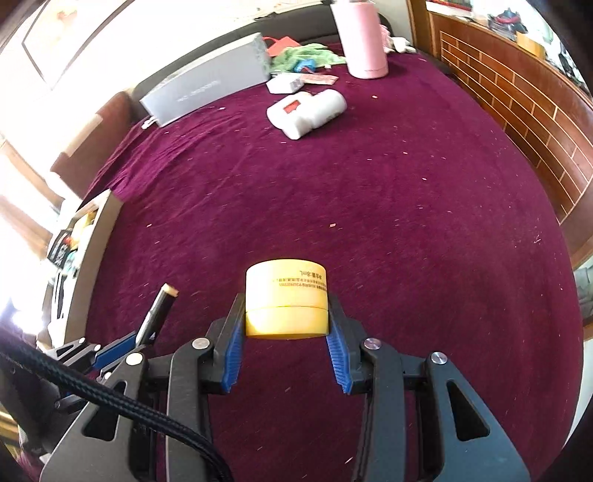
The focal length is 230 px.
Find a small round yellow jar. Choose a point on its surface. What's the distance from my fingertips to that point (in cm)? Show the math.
Where the fingertips would meet: pixel (287, 306), depth ~ 12.9 cm
Small round yellow jar: pixel (287, 297), depth ~ 9.6 cm
Ahead = object depth - fingertip depth = 9.6 - 12.9 = -3.3 cm
Right of the fingertips ~ 0.0 cm
Down from the fingertips ~ -1.4 cm
Total distance = sqrt(ahead**2 + right**2 + down**2) = sqrt((-3.3)**2 + 0.0**2 + (-1.4)**2) = 3.6 cm
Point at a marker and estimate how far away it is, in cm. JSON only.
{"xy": [159, 312], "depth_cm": 15.2}
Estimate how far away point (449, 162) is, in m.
0.165
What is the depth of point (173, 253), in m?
0.218
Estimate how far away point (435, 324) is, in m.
0.115
